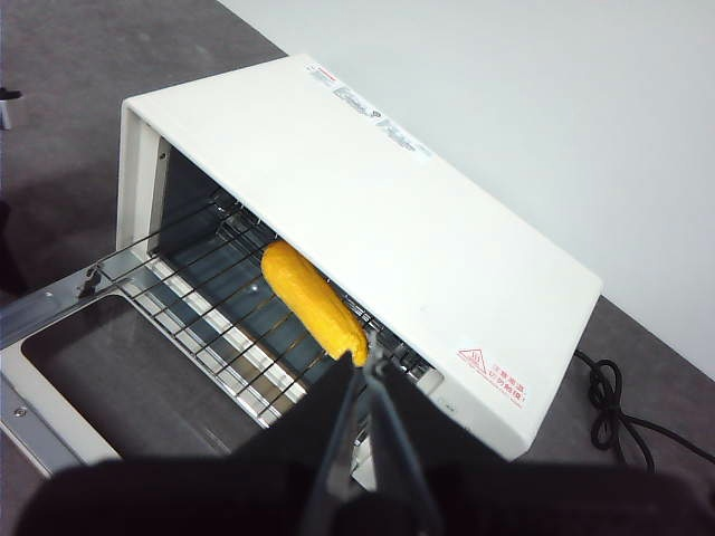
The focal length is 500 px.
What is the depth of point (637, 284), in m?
0.76
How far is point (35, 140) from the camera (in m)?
0.56
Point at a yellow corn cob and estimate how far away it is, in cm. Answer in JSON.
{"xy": [292, 276], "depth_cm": 40.1}
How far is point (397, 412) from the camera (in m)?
0.09
